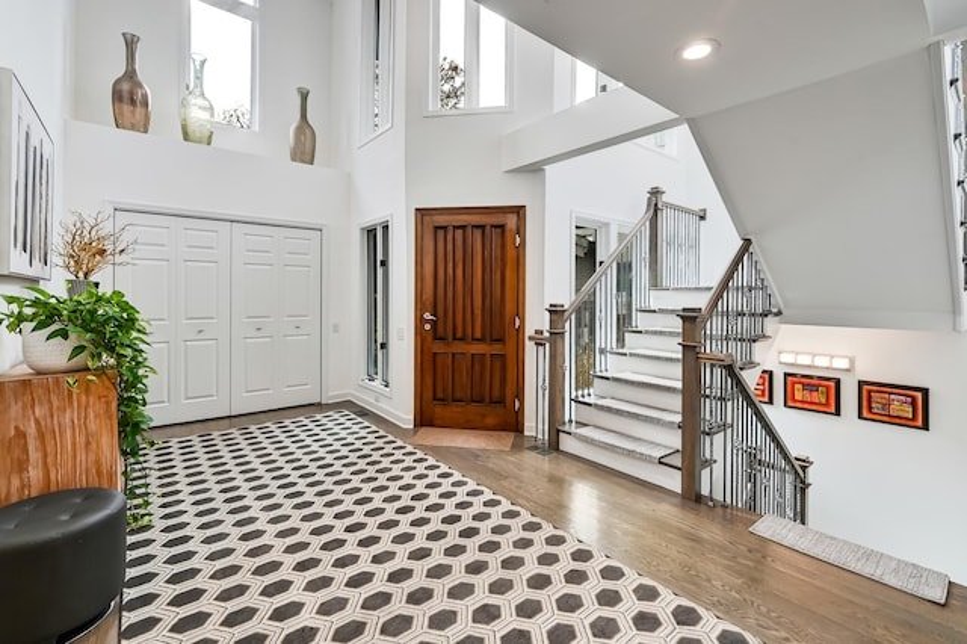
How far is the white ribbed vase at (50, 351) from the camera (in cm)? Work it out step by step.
Edge pixels: (22, 354), (86, 354)
Actual span ≈ 28.0 cm
Span in pixels = 86 - 22 = 64 px
Focal length ≈ 470 px
Distance from the camera = focal length * actual span / span in pixels = 470 * 28.0 / 64 = 205.6 cm
